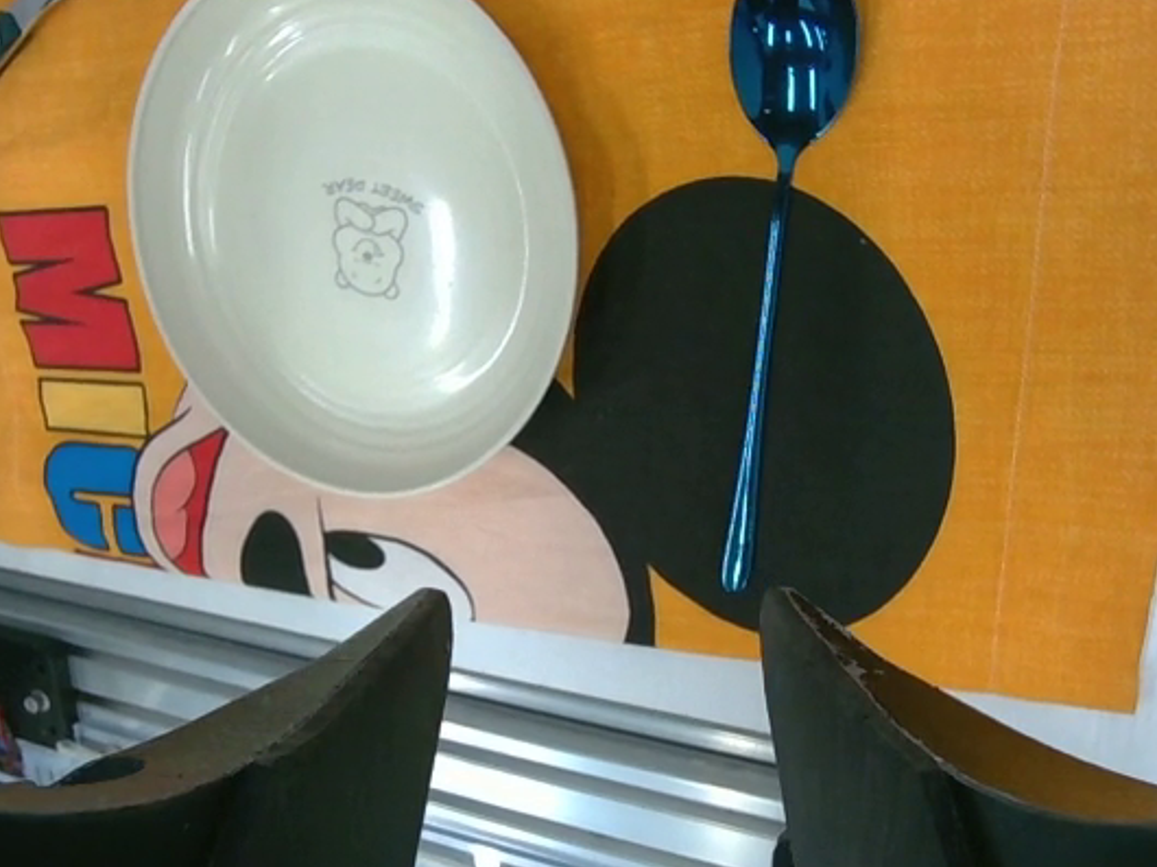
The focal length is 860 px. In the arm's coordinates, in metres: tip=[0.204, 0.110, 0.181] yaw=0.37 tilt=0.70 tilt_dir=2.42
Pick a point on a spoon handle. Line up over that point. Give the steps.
Spoon handle: pixel (738, 555)
Spot straight below the gripper: (778, 424)
Gap right in the picture ≈ -0.012 m
Gap up in the picture ≈ -0.051 m
Picture right, in the arm's axes = (cos(yaw), sin(yaw)) = (cos(0.37), sin(0.37)) = (0.932, 0.362)
Picture up, in the arm's axes = (-sin(yaw), cos(yaw)) = (-0.362, 0.932)
Move = gap right · picture right + gap up · picture up = -0.012 · (0.932, 0.362) + (-0.051) · (-0.362, 0.932) = (0.007, -0.052) m
New position = tip + move = (0.204, 0.110) + (0.007, -0.052) = (0.211, 0.058) m
Distance to move = √(0.007² + (-0.052)²) = 0.052 m
Lined up to begin with (within 0.02 m)? 0.052 ≥ 0.02, so no
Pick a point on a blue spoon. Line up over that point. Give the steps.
Blue spoon: pixel (795, 14)
Spot straight below the gripper: (778, 424)
Gap right in the picture ≈ 0.003 m
Gap up in the picture ≈ 0.124 m
Picture right, in the arm's axes = (cos(yaw), sin(yaw)) = (cos(0.37), sin(0.37)) = (0.932, 0.362)
Picture up, in the arm's axes = (-sin(yaw), cos(yaw)) = (-0.362, 0.932)
Move = gap right · picture right + gap up · picture up = 0.003 · (0.932, 0.362) + 0.124 · (-0.362, 0.932) = (-0.042, 0.117) m
New position = tip + move = (0.204, 0.110) + (-0.042, 0.117) = (0.162, 0.227) m
Distance to move = √((-0.042)² + 0.117²) = 0.124 m
Lined up to begin with (within 0.02 m)? 0.124 ≥ 0.02, so no
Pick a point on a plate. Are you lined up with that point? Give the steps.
Plate: pixel (354, 206)
Spot straight below the gripper: (778, 424)
Gap right in the picture ≈ -0.170 m
Gap up in the picture ≈ 0.074 m
Picture right, in the arm's axes = (cos(yaw), sin(yaw)) = (cos(0.37), sin(0.37)) = (0.932, 0.362)
Picture up, in the arm's axes = (-sin(yaw), cos(yaw)) = (-0.362, 0.932)
Move = gap right · picture right + gap up · picture up = -0.170 · (0.932, 0.362) + 0.074 · (-0.362, 0.932) = (-0.185, 0.007) m
New position = tip + move = (0.204, 0.110) + (-0.185, 0.007) = (0.019, 0.117) m
Distance to move = √((-0.185)² + 0.007²) = 0.185 m
Lined up (within 0.02 m)? 0.185 ≥ 0.02, so no
